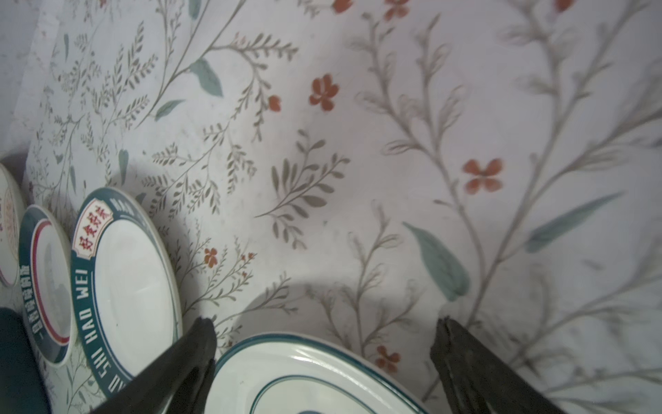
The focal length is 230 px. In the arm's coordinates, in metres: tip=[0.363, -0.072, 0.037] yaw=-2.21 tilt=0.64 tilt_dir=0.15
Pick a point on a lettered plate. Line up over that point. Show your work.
Lettered plate: at (125, 296)
Going straight down, the gripper lands at: (349, 307)
Error right in the picture ≈ -0.224 m
Error up in the picture ≈ -0.036 m (measured parallel to the ground, though from here the point appears above the landing spot)
Picture right, in the arm's axes = (cos(yaw), sin(yaw)) = (cos(-2.21), sin(-2.21)) = (-0.597, -0.803)
Picture up, in the arm's axes = (-sin(yaw), cos(yaw)) = (0.803, -0.597)
Move = error right · picture right + error up · picture up = -0.224 · (-0.597, -0.803) + (-0.036) · (0.803, -0.597) = (0.105, 0.201) m
Target = tip + move = (0.363, -0.072) + (0.105, 0.201) = (0.468, 0.129) m
Length of the move = √(0.105² + 0.201²) = 0.227 m
Lined up before the move (within 0.02 m)? 0.227 ≥ 0.02, so no
